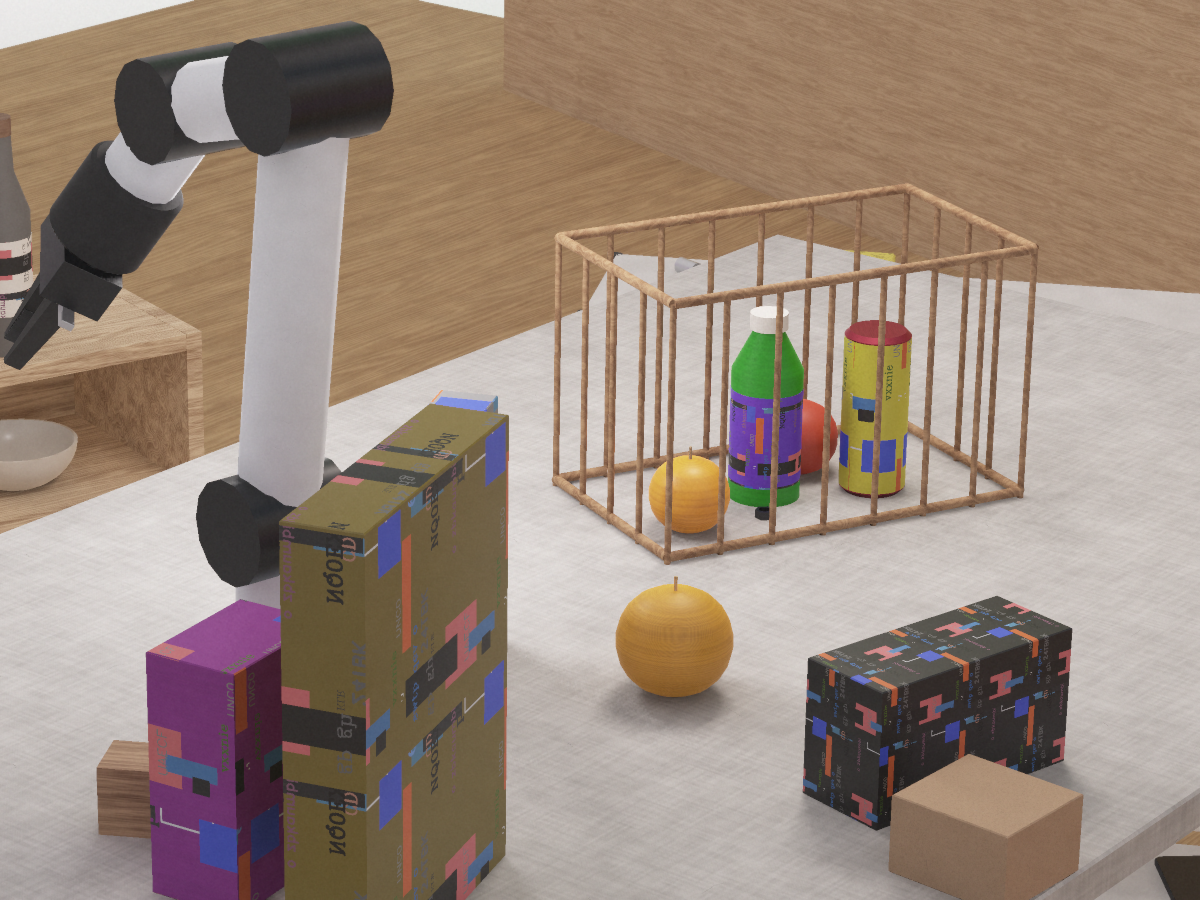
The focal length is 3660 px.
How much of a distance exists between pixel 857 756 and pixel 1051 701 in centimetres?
15.8

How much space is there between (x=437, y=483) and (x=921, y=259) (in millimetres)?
4518

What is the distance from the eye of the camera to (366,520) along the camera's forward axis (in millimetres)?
2042

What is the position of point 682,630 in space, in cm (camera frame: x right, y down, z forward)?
(5.6, 12.3, 250.1)

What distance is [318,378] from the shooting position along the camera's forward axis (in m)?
2.339

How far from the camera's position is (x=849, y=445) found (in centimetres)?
289.7

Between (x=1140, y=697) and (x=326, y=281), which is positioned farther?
(x=1140, y=697)

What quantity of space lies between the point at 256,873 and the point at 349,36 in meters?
0.517

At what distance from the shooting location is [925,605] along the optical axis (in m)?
2.703

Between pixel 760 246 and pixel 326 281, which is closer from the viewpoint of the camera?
pixel 326 281

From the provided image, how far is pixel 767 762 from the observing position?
8.026ft

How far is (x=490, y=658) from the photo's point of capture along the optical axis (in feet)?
7.337

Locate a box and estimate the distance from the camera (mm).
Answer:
(934, 704), 2353 mm

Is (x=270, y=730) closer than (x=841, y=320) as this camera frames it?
Yes

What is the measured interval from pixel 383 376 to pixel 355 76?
3688 millimetres

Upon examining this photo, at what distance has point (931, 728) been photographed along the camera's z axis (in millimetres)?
2358

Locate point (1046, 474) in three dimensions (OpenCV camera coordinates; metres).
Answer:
(0.361, 0.020, 2.963)

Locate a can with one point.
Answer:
(864, 408)

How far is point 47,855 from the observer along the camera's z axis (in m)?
2.302
